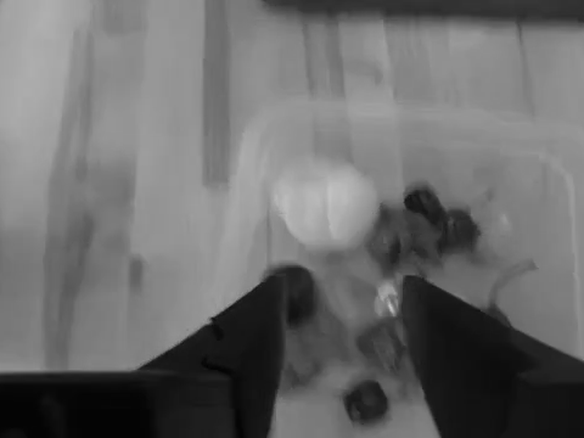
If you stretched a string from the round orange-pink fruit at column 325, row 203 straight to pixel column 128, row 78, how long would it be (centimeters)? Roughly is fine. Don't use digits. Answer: twenty centimetres
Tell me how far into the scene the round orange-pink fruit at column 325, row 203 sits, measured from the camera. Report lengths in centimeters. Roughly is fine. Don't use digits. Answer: twenty-one centimetres
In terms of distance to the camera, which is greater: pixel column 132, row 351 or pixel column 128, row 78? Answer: pixel column 128, row 78
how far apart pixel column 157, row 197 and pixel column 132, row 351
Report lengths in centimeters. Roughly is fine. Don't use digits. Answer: ten centimetres
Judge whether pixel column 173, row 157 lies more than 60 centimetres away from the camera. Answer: no
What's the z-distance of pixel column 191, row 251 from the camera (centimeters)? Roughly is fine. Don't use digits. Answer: twenty-six centimetres
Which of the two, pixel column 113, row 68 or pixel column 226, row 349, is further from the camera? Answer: pixel column 113, row 68
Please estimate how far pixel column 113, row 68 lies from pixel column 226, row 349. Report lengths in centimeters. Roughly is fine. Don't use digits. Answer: thirty-one centimetres
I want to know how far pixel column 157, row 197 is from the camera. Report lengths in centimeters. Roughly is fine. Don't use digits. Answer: twenty-eight centimetres
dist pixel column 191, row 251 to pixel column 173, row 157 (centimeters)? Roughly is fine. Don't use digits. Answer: seven centimetres
